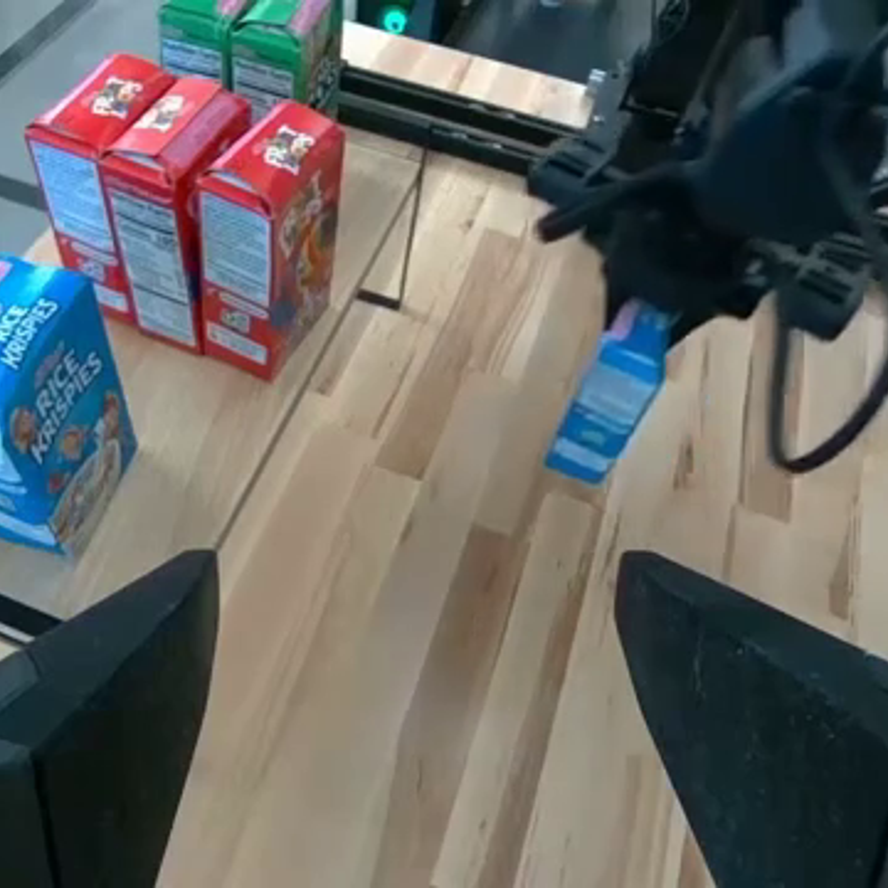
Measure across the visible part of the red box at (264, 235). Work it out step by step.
Real span: about 13.6 cm
Edges: (252, 372), (277, 107)
Span in the image = sqrt((277 - 252)^2 + (372 - 107)^2) = 266 px
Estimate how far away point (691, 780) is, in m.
0.087
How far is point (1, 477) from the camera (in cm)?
32.2
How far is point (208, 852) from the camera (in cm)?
44.8
